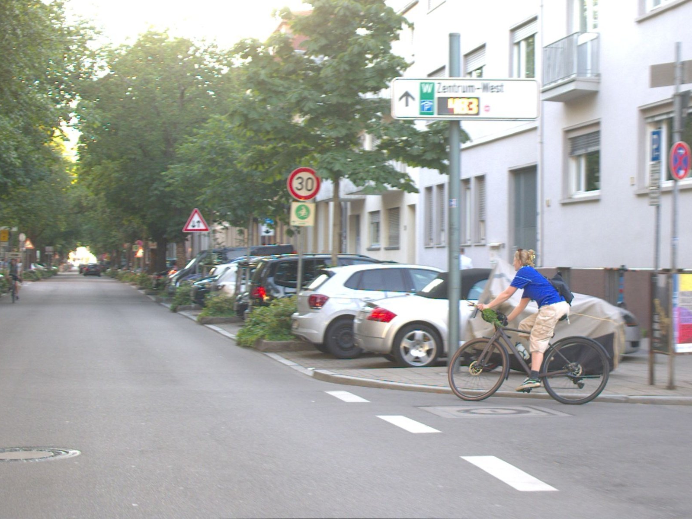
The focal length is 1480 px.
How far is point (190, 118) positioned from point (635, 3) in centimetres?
3286

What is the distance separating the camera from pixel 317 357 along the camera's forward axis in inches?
937

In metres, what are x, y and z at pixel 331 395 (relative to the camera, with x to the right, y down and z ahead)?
(-0.16, 1.51, 16.53)

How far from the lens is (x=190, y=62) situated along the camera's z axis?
70048 millimetres

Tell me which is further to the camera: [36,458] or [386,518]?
[36,458]

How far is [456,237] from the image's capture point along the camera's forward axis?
41392mm

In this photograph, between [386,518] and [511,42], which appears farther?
[511,42]

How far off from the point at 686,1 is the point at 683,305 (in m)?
11.8

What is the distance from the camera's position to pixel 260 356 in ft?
79.9

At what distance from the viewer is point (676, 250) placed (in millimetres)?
25015

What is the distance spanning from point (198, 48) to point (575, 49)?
142 feet

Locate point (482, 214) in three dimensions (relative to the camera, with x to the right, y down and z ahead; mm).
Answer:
(3575, -1156, 38705)

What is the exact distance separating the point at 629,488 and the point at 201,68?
49631 millimetres

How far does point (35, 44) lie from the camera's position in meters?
35.4

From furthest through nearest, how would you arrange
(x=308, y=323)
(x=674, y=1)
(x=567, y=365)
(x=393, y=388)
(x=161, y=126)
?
1. (x=161, y=126)
2. (x=674, y=1)
3. (x=308, y=323)
4. (x=393, y=388)
5. (x=567, y=365)

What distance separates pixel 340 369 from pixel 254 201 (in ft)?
52.0

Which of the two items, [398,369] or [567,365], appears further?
[398,369]

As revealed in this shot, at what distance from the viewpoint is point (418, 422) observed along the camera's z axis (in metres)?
13.6

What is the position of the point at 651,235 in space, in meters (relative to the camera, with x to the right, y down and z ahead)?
(5.40, -0.41, 26.19)

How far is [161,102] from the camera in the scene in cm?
5687

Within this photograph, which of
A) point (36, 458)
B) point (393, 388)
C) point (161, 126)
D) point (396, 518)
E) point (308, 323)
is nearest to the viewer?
point (396, 518)

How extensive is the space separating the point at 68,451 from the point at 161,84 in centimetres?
4654

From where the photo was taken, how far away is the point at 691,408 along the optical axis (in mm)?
15224
